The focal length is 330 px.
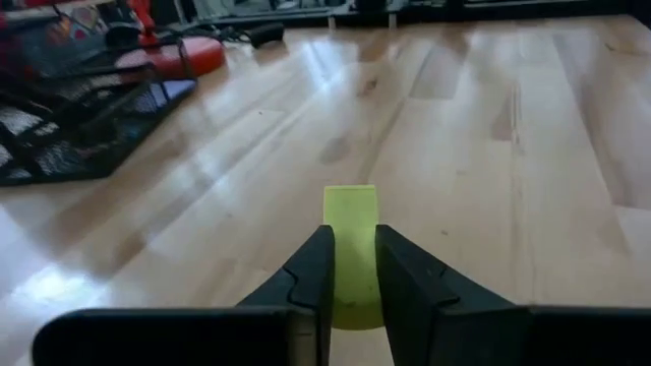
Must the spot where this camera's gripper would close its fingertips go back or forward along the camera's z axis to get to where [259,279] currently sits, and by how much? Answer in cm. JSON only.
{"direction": "forward", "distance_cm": 4.0}

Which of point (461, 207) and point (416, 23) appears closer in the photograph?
point (461, 207)

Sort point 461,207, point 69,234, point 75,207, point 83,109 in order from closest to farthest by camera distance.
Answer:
point 461,207, point 69,234, point 75,207, point 83,109

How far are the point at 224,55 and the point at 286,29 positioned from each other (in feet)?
0.635

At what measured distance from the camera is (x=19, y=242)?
0.638 feet

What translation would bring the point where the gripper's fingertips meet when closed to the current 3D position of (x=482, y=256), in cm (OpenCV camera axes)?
(5.8, 1.2, 3.5)

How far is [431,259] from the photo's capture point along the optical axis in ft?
0.263

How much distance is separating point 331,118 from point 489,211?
15.6cm

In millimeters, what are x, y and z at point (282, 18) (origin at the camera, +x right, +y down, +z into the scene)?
(-87, -321, 629)

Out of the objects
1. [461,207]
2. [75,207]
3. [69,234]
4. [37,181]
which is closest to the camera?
[461,207]

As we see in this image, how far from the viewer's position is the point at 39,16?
0.839 feet

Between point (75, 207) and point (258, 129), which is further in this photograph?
point (258, 129)

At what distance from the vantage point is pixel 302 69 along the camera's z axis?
0.407 meters

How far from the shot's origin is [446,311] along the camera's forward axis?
0.057 meters

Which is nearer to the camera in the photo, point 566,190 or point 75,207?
point 566,190

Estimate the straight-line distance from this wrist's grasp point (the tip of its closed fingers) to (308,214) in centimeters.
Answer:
7.6

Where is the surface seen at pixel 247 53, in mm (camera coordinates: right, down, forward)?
(-125, -206, 512)

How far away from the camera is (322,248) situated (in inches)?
3.37

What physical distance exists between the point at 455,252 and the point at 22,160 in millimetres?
312

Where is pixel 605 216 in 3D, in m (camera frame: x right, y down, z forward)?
(0.132, 0.014, 0.155)

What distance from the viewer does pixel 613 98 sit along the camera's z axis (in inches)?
9.80

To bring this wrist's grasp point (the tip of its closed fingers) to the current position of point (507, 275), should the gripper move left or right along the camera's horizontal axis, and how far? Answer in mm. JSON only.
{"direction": "right", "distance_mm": 64}

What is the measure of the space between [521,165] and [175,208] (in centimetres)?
21.1

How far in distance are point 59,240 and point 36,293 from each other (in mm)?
41

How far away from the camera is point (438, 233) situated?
0.522 ft

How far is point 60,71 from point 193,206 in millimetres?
196

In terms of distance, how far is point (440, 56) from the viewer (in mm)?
381
